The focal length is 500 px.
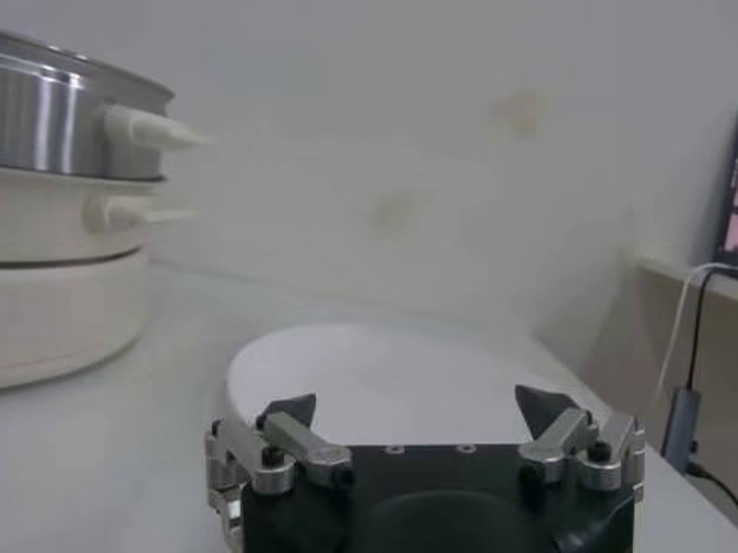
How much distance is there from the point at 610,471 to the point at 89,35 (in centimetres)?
82.7

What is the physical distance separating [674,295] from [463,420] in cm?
58.3

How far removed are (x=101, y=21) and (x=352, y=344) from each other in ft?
1.916

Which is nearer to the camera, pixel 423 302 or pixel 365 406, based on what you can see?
pixel 365 406

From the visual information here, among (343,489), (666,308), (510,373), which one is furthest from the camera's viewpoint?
(666,308)

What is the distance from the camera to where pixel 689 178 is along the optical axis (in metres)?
0.777

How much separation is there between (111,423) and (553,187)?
26.65 inches

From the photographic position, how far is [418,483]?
14.4 cm

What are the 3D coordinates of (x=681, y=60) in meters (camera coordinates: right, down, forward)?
(0.489, -0.337, 0.746)

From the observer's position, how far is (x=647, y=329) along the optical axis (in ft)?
2.674

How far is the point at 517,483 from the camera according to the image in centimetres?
14.4

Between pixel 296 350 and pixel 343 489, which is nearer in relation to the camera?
pixel 343 489

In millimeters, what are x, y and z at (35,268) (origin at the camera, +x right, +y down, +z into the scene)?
(-218, -5, 334)

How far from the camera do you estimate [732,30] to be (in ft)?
2.442

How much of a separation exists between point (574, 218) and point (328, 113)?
41.8 cm

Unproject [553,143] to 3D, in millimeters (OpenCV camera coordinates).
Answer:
(288, -206, 756)

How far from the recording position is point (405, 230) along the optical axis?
0.766 meters

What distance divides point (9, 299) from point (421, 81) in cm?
58.9

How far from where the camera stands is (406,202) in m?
0.759

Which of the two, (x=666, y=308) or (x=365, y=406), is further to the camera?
(x=666, y=308)

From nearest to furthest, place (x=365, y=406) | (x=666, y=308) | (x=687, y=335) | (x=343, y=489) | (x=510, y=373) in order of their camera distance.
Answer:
(x=343, y=489) < (x=365, y=406) < (x=510, y=373) < (x=687, y=335) < (x=666, y=308)

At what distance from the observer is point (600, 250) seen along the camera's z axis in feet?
2.591

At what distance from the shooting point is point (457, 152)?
750mm
